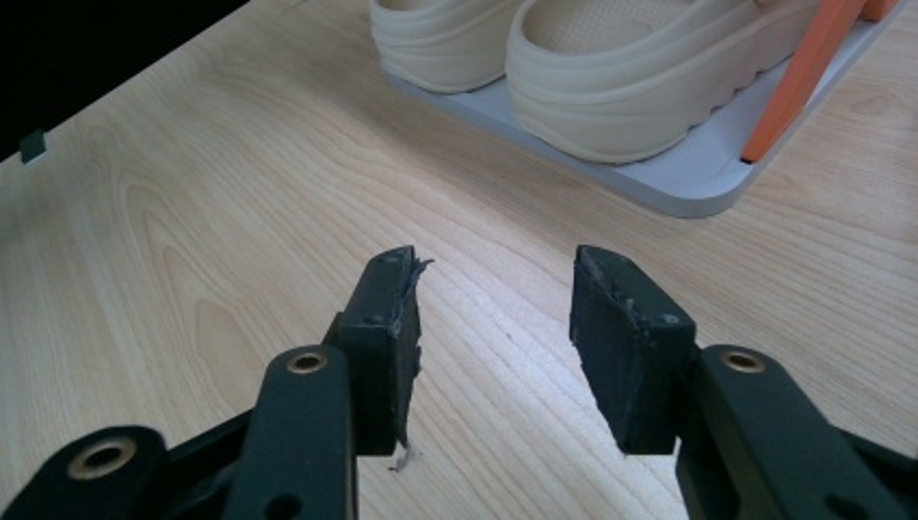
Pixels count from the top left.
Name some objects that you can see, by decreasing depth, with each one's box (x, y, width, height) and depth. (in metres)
1. beige clog shoe: [370, 0, 150, 93]; 0.249 m
2. gray shoe rack: [390, 13, 504, 206]; 0.197 m
3. beige clog shoe: [507, 0, 311, 162]; 0.179 m

